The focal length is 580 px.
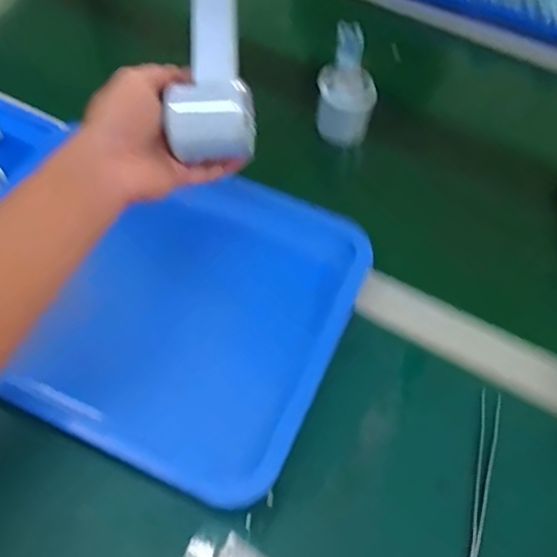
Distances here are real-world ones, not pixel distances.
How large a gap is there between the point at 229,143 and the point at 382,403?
0.779 feet

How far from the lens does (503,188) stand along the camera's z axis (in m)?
0.856

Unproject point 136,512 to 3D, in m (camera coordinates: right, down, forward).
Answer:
(-0.103, 0.169, 0.420)

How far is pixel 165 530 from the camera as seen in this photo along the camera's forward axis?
16.27 inches

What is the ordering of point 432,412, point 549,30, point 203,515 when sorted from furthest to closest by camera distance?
point 549,30, point 432,412, point 203,515

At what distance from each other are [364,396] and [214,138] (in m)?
0.235

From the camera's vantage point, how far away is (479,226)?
0.871 metres

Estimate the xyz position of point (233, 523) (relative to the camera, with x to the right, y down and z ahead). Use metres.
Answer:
(-0.032, 0.175, 0.413)

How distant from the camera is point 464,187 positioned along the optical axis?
2.920 ft

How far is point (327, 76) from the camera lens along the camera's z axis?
59.9 centimetres

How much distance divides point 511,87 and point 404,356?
549mm

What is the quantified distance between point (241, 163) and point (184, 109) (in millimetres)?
63

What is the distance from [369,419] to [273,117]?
1.800 feet

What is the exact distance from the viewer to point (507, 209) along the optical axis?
850 mm

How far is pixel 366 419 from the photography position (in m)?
0.461

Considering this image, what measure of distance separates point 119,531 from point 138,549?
0.062 feet

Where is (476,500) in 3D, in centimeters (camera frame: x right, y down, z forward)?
(14.6, 16.4, 42.7)

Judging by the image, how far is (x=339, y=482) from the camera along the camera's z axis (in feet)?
1.439

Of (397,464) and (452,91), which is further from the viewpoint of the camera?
(452,91)

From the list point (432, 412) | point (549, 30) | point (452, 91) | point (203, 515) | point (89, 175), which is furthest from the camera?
point (452, 91)

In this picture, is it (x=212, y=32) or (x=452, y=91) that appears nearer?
(x=212, y=32)

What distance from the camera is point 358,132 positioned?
61.8cm

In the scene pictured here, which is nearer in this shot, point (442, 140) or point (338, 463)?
point (338, 463)
